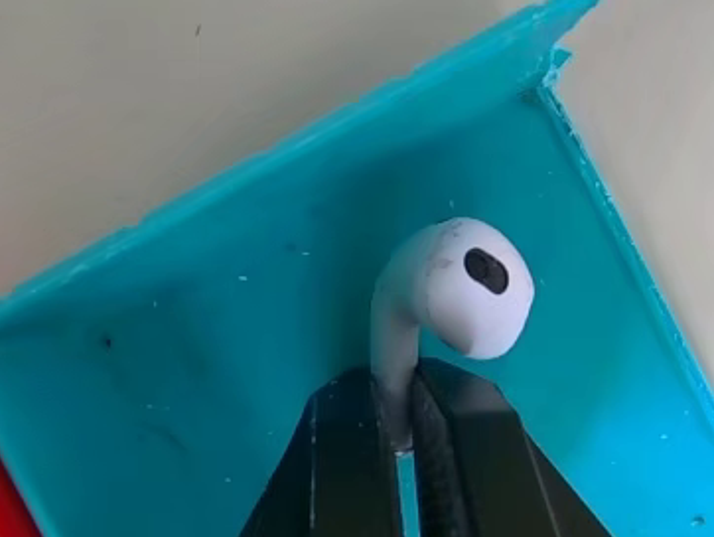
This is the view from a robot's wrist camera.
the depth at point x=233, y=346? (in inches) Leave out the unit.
4.3
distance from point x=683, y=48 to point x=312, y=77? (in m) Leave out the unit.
0.054
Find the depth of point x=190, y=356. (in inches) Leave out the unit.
4.3
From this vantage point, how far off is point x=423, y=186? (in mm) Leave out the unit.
111
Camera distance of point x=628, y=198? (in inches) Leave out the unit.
4.5
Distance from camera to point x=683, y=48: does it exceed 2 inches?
yes
